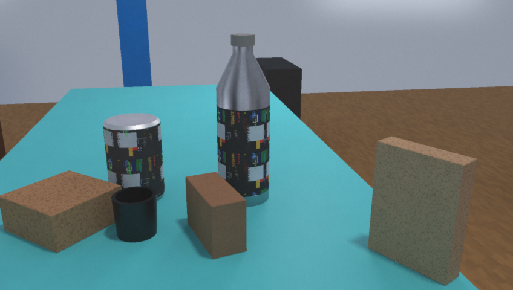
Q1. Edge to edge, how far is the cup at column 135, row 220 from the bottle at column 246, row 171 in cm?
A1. 10.1 centimetres

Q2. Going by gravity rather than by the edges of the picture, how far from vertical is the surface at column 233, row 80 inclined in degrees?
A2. 27 degrees

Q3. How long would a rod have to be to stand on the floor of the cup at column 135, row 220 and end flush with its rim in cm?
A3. 4.4 centimetres

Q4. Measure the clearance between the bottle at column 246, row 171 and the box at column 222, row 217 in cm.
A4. 3.7 centimetres

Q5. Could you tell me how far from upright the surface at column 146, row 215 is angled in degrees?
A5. 2 degrees

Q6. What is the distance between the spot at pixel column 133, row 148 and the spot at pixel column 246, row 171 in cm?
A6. 14.7 centimetres

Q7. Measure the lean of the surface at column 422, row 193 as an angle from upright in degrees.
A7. 0 degrees

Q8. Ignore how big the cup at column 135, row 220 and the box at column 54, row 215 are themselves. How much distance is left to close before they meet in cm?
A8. 1.5 centimetres

